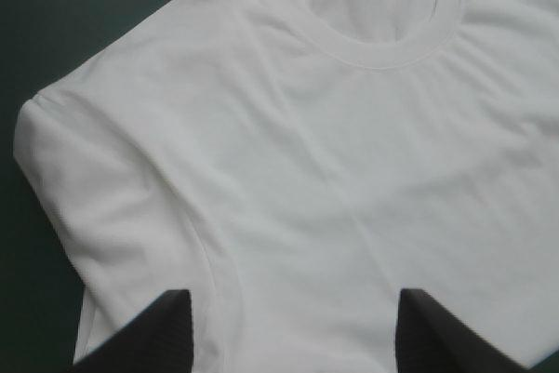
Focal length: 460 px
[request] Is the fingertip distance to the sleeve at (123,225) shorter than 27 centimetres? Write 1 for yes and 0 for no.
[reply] 1
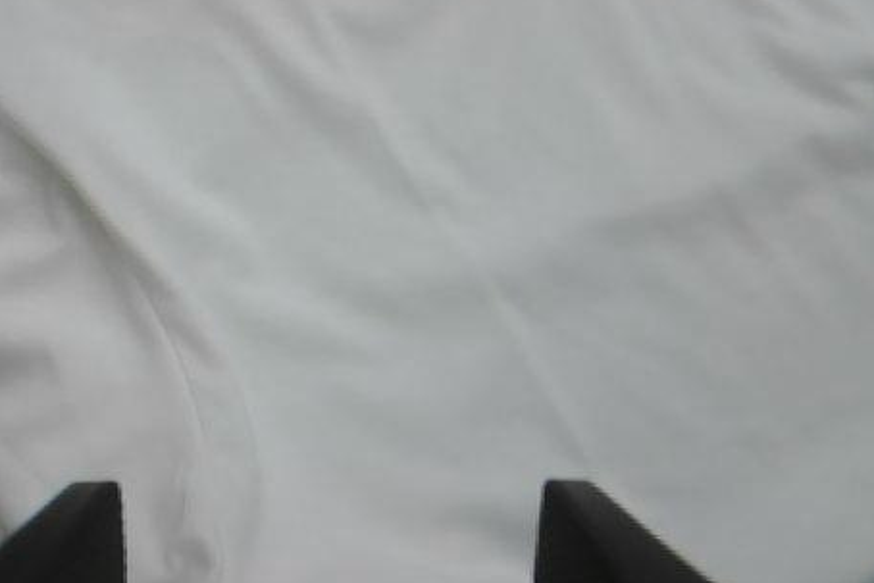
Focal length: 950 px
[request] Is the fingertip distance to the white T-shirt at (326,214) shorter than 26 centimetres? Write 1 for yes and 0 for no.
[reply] 1
